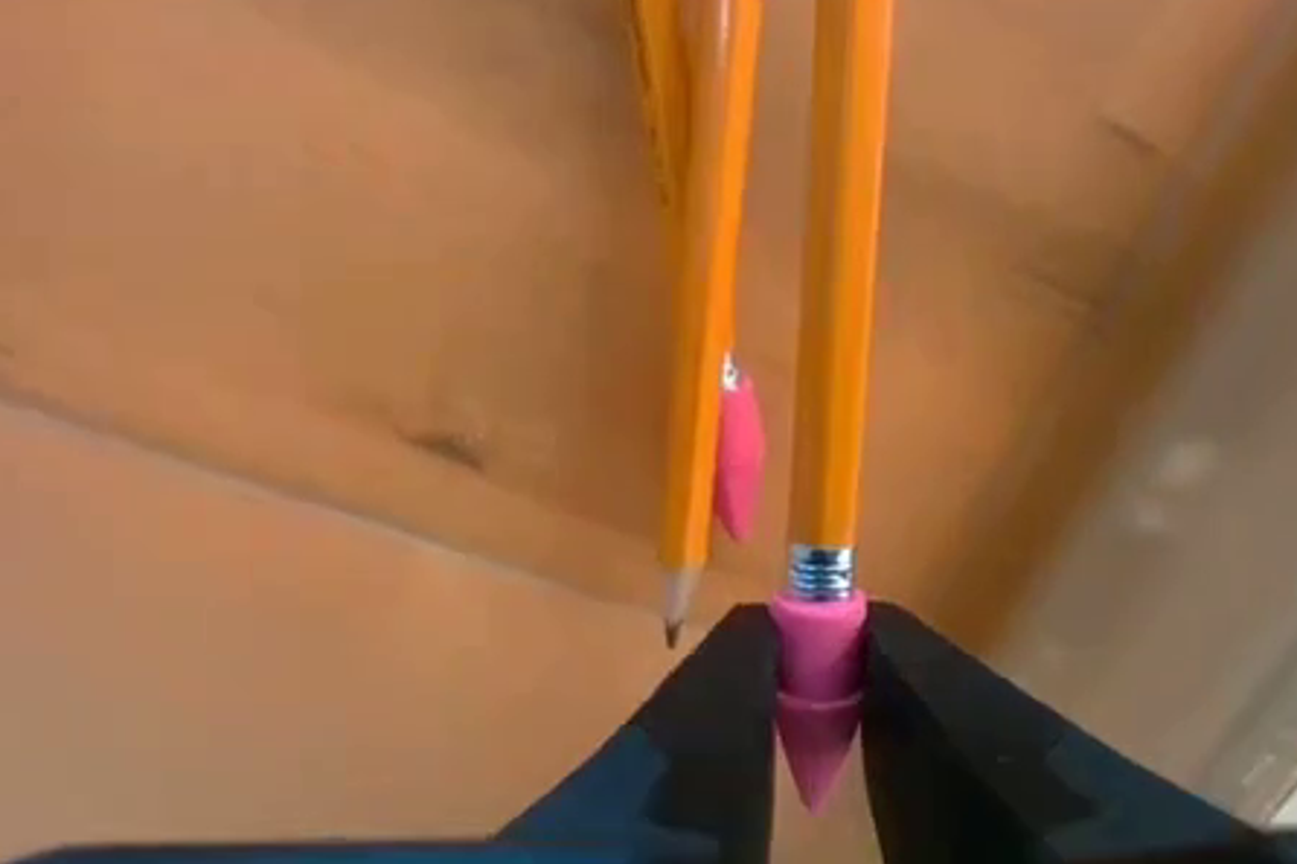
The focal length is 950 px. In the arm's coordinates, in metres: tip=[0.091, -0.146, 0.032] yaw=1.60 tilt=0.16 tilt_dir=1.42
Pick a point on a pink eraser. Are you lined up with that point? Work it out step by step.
Pink eraser: at (740, 420)
Where the gripper would land: (829, 642)
Gap right in the image ~ -0.004 m
Gap up in the image ~ 0.012 m
Image right, in the arm's axes = (cos(yaw), sin(yaw)) = (cos(1.60), sin(1.60)) = (-0.029, 1.000)
Image up, in the arm's axes = (-sin(yaw), cos(yaw)) = (-1.000, -0.029)
Move = gap right * image right + gap up * image up = -0.004 * (-0.029, 1.000) + 0.012 * (-1.000, -0.029) = (-0.012, -0.004) m
New position = tip + move = (0.091, -0.146) + (-0.012, -0.004) = (0.079, -0.150) m
Length of the move = sqrt((-0.012)**2 + (-0.004)**2) = 0.013 m
Lined up (within 0.02 m)? 0.013 < 0.02, so yes
